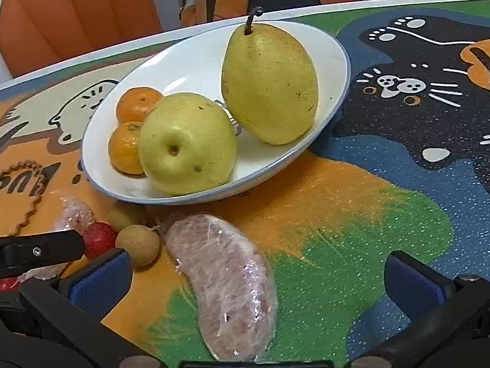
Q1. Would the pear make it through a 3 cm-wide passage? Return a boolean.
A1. false

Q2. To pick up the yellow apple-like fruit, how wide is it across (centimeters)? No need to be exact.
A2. approx. 6 cm

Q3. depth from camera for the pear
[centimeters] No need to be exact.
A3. approx. 22 cm

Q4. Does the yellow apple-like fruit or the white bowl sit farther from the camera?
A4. the white bowl

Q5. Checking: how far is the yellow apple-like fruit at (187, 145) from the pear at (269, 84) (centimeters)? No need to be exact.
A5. approx. 6 cm

